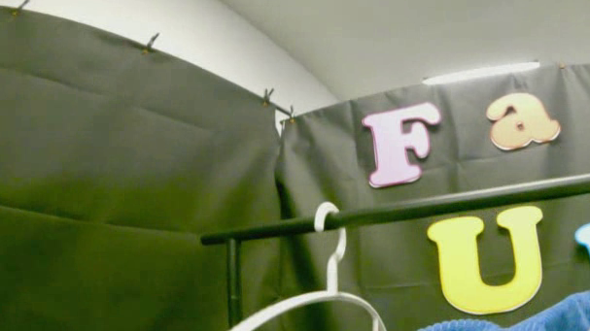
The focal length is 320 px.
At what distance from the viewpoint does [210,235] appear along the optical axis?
0.37 m

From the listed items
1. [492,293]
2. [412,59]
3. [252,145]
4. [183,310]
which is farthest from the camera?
[412,59]

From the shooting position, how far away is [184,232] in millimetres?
843

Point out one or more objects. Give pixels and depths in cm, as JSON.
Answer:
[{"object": "black rail", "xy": [482, 202], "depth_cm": 21.0}]

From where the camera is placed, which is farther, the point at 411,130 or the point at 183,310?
the point at 411,130

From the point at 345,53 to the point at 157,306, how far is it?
2436 millimetres

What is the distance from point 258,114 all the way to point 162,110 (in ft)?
1.50

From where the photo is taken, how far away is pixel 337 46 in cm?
238.8

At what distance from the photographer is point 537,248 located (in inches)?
23.10

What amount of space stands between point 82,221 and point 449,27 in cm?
247.2

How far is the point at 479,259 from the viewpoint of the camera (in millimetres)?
678

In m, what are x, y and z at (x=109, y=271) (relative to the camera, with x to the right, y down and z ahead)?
(-0.472, 0.269, 0.632)

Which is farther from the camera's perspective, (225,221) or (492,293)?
(225,221)

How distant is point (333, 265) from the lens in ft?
0.89

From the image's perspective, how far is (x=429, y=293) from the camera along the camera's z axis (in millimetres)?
712

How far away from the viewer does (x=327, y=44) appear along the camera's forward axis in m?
2.38

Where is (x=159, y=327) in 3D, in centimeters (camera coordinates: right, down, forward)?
(-37.0, 45.6, 65.2)

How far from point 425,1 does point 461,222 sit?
1869 millimetres
